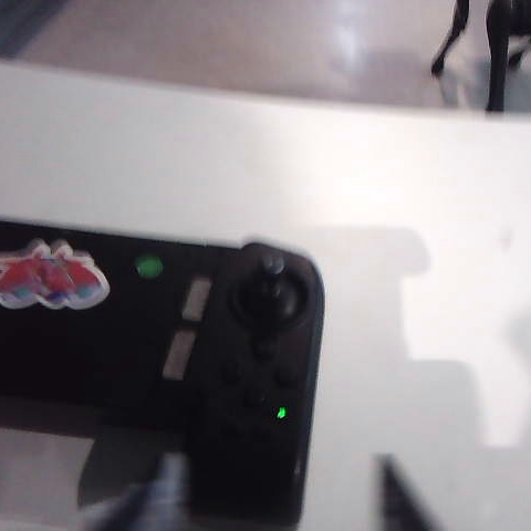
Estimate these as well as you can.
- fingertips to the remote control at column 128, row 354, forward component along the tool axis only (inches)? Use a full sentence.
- The gripper's remaining advance to be level with the remote control at column 128, row 354 is 3.0 in.
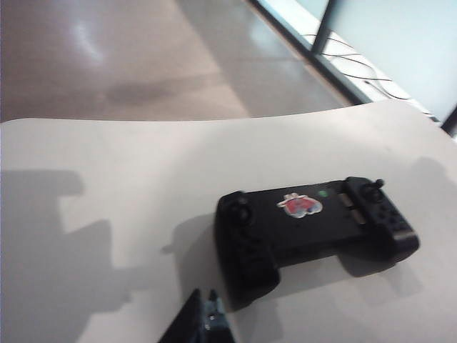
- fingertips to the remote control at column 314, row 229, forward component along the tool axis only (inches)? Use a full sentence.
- The gripper's remaining advance to be level with the remote control at column 314, row 229 is 8.6 in.
